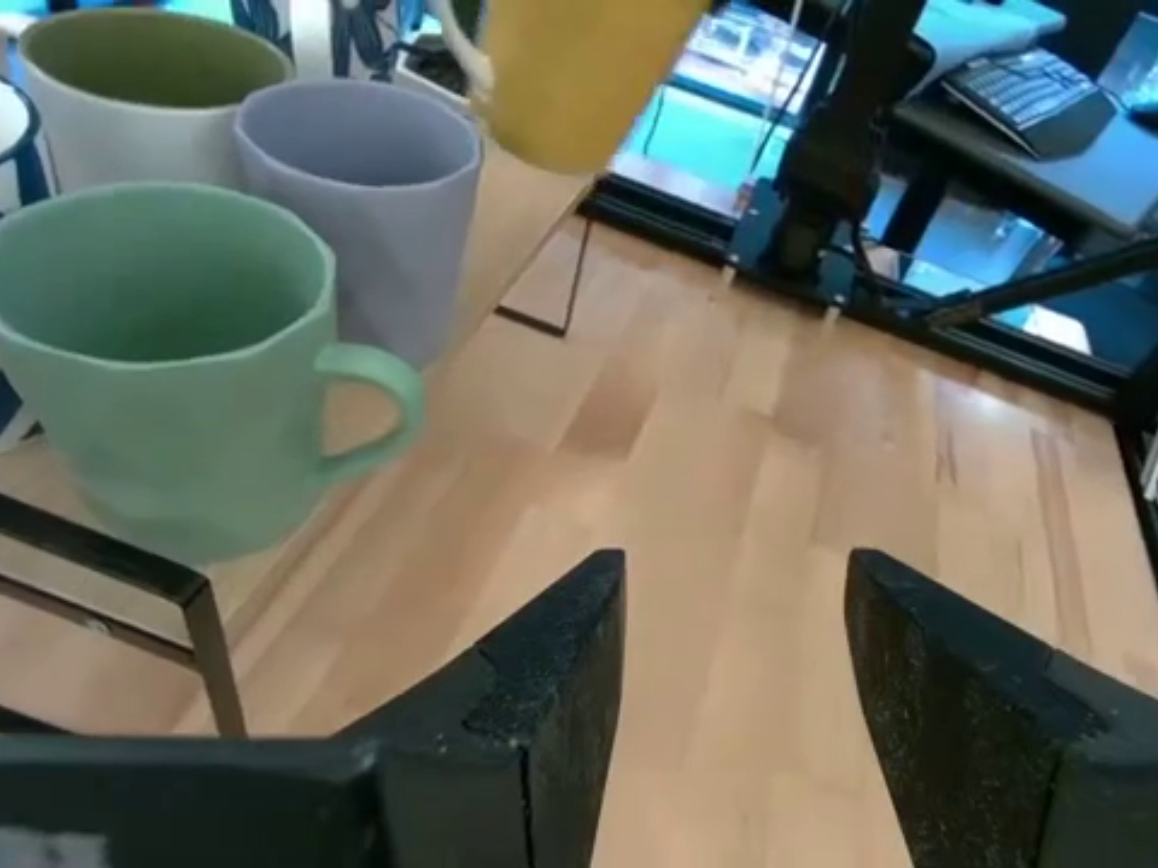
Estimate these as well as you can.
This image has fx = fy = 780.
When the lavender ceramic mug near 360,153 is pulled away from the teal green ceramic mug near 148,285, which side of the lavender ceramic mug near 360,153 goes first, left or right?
right
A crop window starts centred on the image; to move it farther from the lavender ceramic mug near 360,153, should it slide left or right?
right
